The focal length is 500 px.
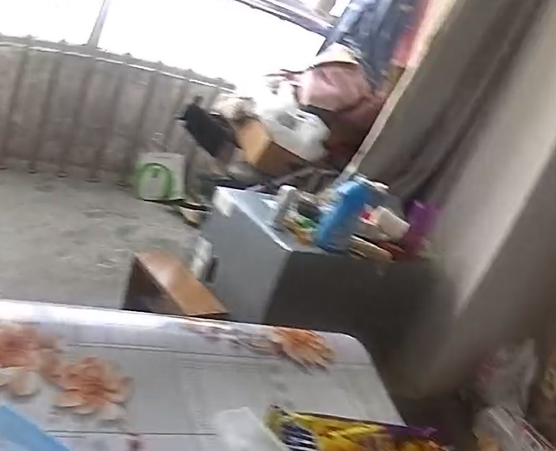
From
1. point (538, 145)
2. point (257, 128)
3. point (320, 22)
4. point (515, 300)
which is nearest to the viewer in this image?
point (538, 145)

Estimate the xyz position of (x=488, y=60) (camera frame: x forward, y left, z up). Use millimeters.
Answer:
(1451, -656, 571)

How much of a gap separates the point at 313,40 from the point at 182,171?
3.031 ft

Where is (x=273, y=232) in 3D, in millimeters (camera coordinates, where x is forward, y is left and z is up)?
(1186, 11, -16)

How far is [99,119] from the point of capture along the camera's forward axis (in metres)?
2.15

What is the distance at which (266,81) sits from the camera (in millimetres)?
1772

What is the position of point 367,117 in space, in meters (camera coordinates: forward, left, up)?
(1.725, -0.307, 0.393)

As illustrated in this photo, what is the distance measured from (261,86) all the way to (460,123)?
696mm

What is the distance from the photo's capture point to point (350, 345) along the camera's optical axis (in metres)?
0.62

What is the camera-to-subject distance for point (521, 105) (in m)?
1.39

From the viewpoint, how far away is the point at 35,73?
6.305 ft

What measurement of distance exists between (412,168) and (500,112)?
352 millimetres

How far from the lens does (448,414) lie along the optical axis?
1481 mm

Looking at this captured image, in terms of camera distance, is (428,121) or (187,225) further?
(187,225)

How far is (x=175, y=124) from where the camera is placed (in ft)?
7.59

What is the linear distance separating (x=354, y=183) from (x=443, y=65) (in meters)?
0.59

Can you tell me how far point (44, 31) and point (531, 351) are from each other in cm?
227.3

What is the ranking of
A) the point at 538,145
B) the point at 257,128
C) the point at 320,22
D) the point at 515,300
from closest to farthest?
the point at 538,145, the point at 515,300, the point at 257,128, the point at 320,22

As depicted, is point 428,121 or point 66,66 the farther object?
point 66,66

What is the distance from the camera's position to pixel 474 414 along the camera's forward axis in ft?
4.86

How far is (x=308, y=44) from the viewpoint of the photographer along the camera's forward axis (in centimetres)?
240.2

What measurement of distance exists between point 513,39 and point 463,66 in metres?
0.20

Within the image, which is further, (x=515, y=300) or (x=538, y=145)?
(x=515, y=300)
